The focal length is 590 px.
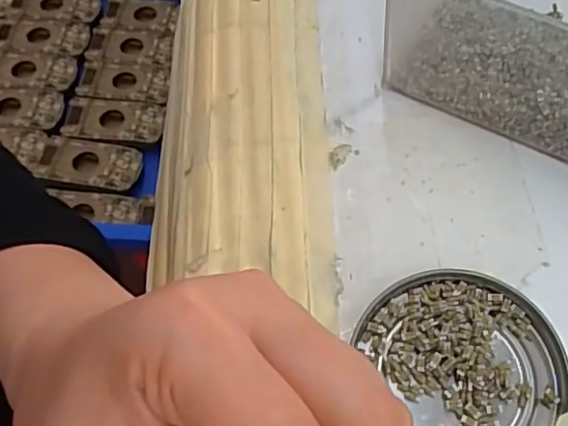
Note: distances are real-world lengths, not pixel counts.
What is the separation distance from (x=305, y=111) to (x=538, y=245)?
0.123 metres

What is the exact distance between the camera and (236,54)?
293mm

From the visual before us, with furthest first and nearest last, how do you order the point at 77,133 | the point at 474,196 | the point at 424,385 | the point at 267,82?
1. the point at 77,133
2. the point at 267,82
3. the point at 474,196
4. the point at 424,385

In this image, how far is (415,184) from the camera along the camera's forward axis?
25.9cm

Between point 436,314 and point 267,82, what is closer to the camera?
point 436,314

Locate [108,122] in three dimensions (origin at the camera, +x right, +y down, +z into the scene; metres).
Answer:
(-0.177, -0.093, 0.640)

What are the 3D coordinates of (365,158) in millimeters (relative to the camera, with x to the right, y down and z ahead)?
(39, -25, 270)

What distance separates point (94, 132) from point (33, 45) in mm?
146

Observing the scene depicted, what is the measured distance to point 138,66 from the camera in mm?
676

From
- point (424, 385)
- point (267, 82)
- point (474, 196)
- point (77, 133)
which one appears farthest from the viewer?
point (77, 133)

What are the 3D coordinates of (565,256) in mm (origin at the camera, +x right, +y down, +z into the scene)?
(119, 18, 235)

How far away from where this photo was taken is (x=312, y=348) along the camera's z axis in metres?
0.135

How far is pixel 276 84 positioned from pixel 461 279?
4.99 inches

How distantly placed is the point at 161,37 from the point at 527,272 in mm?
561

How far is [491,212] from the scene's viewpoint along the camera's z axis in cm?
25.0

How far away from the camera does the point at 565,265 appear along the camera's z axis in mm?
233

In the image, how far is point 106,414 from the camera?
13.9cm

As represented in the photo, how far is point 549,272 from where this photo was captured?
233 millimetres

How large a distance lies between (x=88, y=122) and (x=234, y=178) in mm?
424

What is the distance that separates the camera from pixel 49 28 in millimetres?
708

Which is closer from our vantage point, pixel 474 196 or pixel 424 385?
pixel 424 385

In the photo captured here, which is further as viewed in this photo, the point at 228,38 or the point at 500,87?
the point at 228,38
